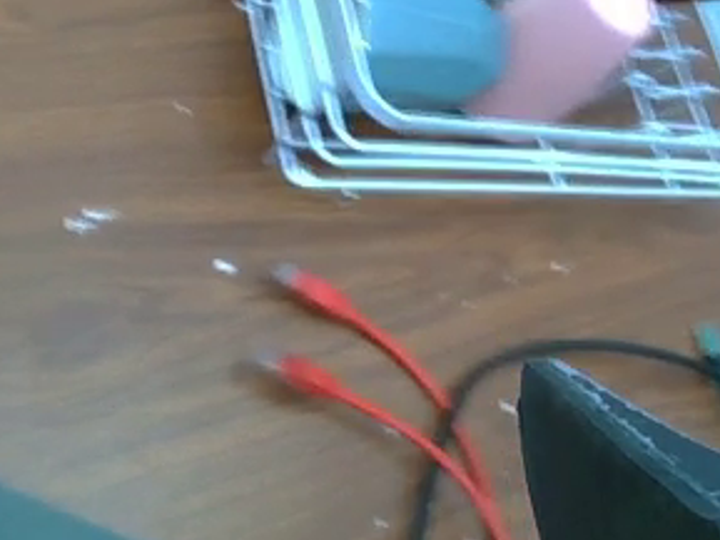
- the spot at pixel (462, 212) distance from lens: 23 inches
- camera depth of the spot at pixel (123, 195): 18 inches
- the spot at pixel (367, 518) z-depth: 19 inches
